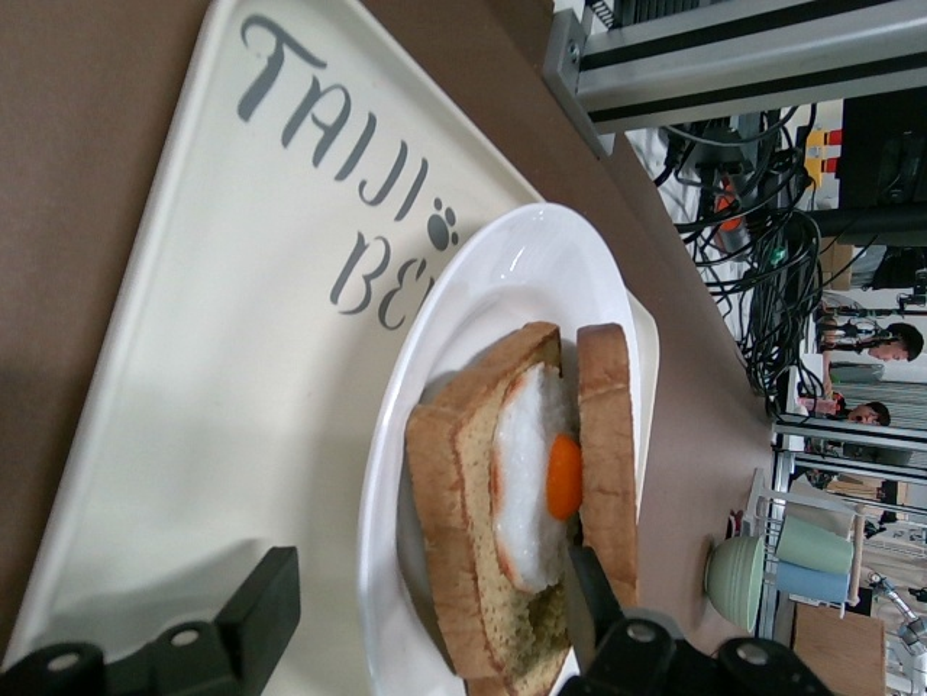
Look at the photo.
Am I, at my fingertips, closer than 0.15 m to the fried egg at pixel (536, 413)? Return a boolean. true
